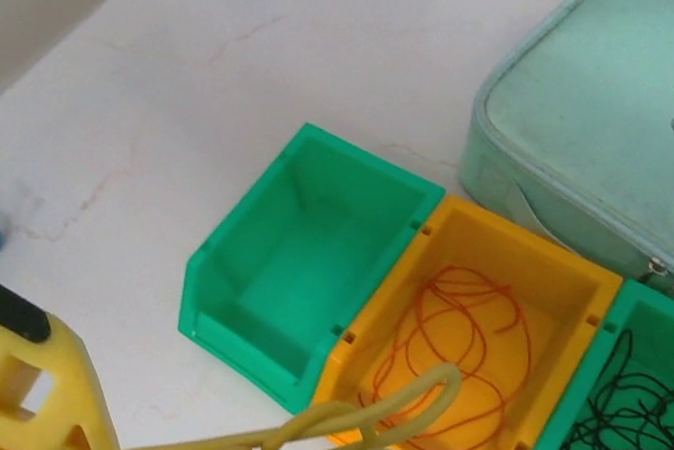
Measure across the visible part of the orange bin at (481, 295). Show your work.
Physical size ≈ 11.9 cm
Opposite edges: (377, 291), (562, 392)
Apparent size = √((562 - 377)² + (392 - 291)²) = 211 px
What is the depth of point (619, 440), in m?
0.34
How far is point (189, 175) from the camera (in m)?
0.48
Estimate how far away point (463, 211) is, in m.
0.34
